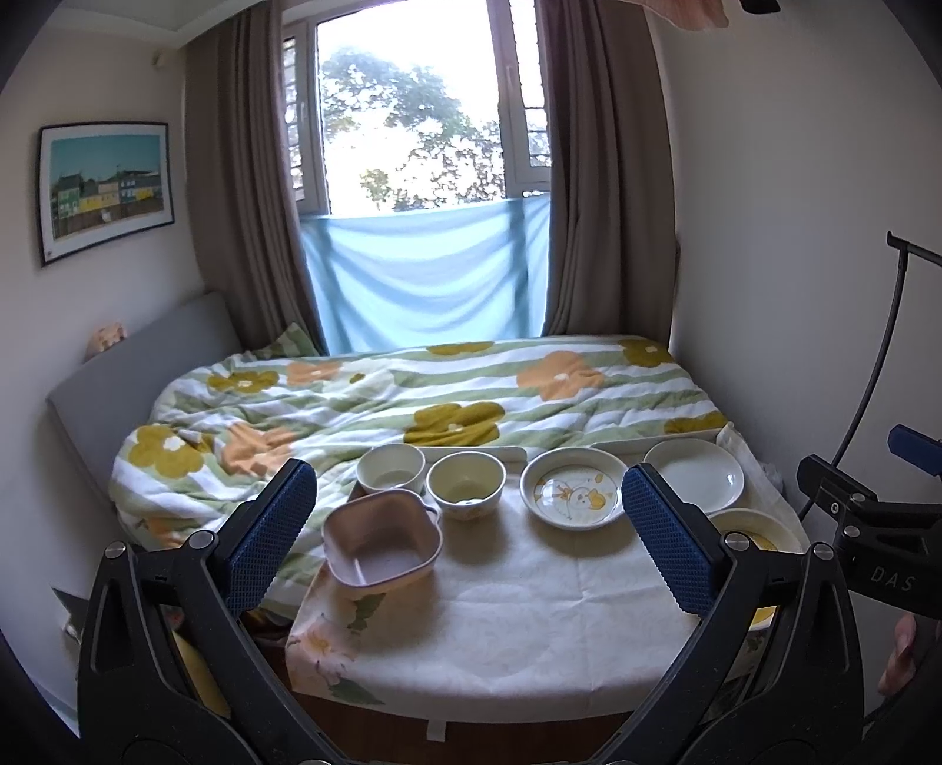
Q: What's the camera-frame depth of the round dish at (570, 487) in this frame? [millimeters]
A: It's 501 mm away.
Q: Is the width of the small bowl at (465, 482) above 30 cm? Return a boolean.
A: False
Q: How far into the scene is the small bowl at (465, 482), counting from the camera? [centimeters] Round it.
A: Looks like 51 cm.
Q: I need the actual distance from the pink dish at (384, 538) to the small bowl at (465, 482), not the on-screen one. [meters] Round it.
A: Around 0.15 m.
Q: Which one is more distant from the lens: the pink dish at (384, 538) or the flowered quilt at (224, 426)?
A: The flowered quilt is the more distant one.
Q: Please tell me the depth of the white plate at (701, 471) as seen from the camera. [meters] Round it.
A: That's 0.48 m.
